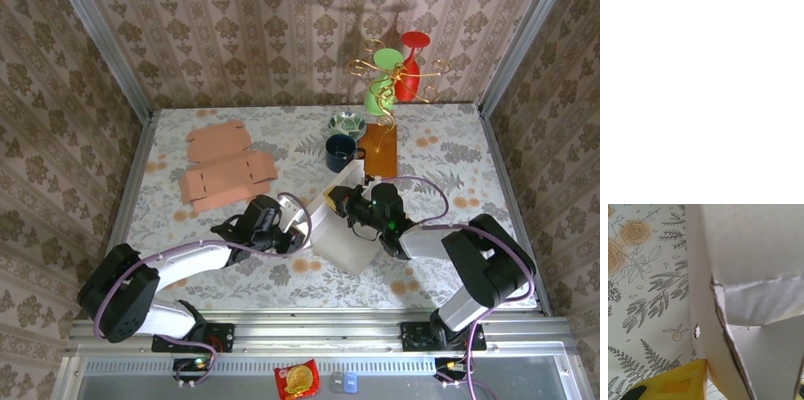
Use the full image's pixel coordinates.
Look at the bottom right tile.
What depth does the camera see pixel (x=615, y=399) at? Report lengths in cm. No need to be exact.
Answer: Around 13 centimetres
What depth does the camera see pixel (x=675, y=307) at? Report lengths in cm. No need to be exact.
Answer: Around 16 centimetres
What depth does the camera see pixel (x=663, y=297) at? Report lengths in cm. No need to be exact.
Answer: Around 17 centimetres
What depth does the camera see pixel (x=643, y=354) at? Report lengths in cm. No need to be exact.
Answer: Around 15 centimetres
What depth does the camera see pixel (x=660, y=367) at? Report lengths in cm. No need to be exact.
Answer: Around 15 centimetres
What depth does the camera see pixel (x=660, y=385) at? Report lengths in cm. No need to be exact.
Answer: Around 7 centimetres
